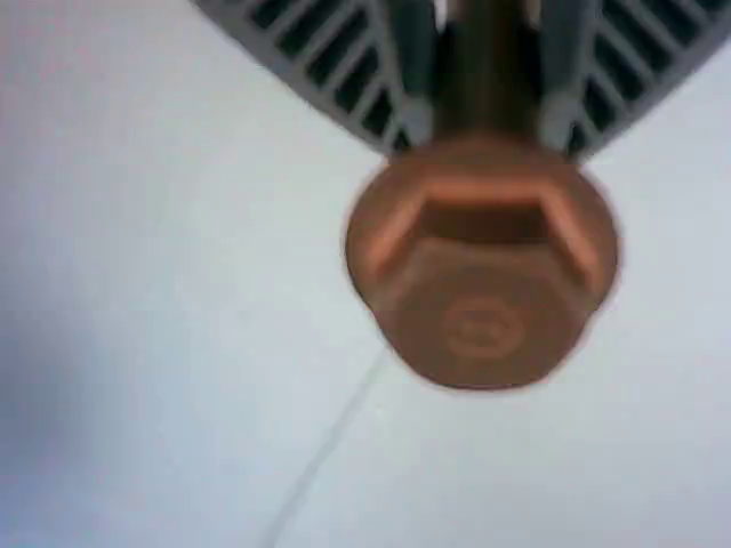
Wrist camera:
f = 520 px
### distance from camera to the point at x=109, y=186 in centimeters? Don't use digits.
twenty-eight centimetres

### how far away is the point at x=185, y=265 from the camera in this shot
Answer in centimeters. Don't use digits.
twenty-eight centimetres

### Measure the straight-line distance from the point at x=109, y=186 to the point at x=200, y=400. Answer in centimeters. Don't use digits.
thirteen centimetres

